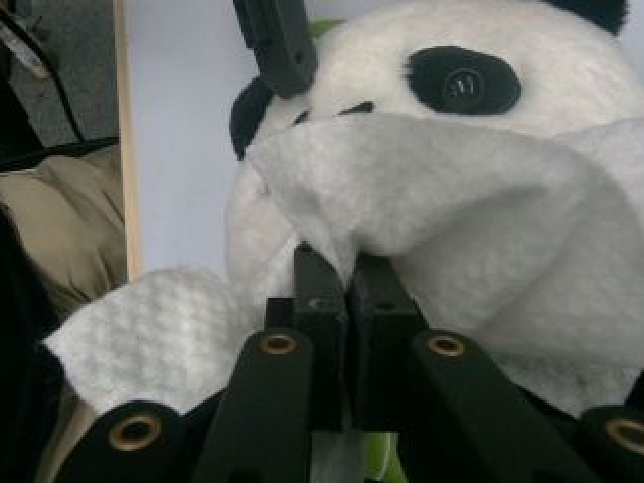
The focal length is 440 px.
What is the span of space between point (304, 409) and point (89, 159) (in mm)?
394

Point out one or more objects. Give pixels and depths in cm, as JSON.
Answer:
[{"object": "white wipe", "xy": [492, 212], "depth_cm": 9.8}]

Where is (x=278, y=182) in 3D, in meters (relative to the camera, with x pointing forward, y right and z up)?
(0.109, -0.011, 0.015)

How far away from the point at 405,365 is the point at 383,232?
1.32 inches

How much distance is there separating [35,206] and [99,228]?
0.166 feet

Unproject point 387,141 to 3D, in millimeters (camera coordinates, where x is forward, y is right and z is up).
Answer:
(93, 14, 21)

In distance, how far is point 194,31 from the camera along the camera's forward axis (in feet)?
0.920

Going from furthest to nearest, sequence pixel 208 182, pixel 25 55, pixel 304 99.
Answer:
1. pixel 25 55
2. pixel 208 182
3. pixel 304 99

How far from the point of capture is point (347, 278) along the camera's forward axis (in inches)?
3.84

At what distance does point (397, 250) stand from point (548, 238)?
0.104 feet

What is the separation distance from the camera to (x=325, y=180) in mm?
96

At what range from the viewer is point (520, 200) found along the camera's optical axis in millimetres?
96

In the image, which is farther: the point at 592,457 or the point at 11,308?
the point at 11,308

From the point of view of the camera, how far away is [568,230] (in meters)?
0.097

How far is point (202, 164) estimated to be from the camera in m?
0.248

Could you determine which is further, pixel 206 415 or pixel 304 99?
pixel 304 99

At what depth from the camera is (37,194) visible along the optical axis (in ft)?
1.073

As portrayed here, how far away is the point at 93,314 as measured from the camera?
9.3 cm
